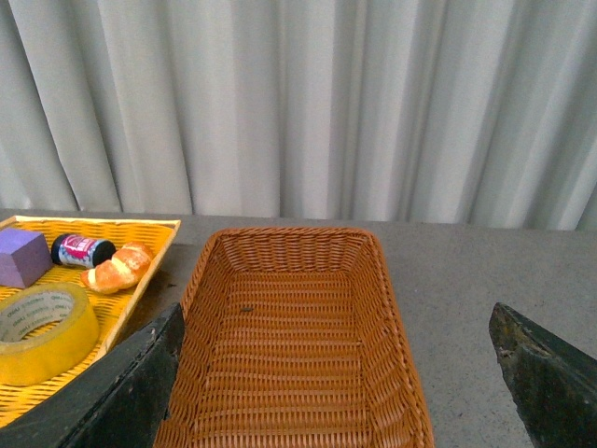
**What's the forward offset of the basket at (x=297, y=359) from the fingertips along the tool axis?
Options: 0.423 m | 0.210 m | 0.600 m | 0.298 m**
0.210 m

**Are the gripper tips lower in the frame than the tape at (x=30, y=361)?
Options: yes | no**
no

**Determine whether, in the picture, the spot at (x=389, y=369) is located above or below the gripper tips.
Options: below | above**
below

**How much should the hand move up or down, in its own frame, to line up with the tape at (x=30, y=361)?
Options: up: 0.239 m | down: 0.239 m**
down: 0.239 m

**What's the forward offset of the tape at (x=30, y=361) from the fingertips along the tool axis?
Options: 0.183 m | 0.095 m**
0.183 m

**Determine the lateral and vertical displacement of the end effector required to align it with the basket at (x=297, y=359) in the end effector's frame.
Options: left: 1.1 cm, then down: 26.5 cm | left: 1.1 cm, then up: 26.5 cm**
left: 1.1 cm, then down: 26.5 cm

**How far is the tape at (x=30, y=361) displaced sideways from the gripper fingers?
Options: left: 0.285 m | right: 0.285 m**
left: 0.285 m

